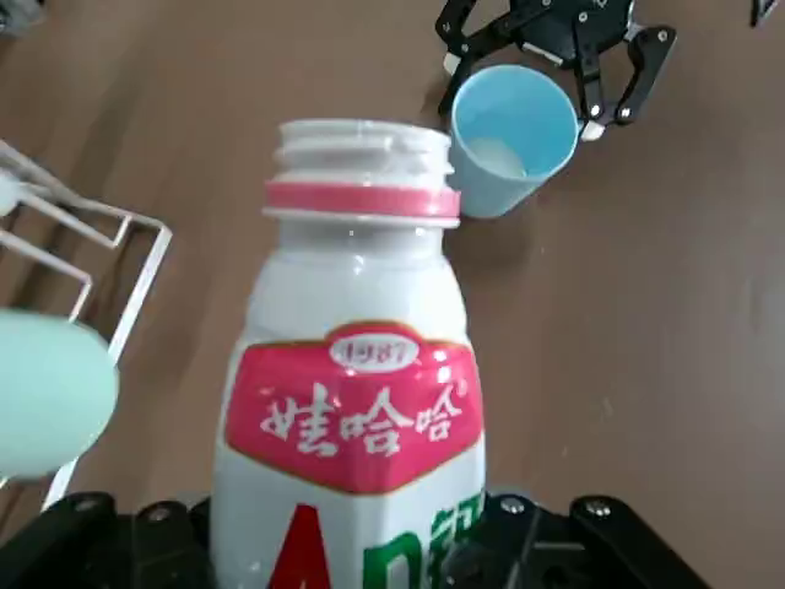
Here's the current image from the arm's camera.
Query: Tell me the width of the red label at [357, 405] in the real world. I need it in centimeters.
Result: Around 2.7 cm across.
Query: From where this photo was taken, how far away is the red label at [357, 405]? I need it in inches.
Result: 3.0 in, roughly.
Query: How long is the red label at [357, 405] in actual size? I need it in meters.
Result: That's around 0.047 m.
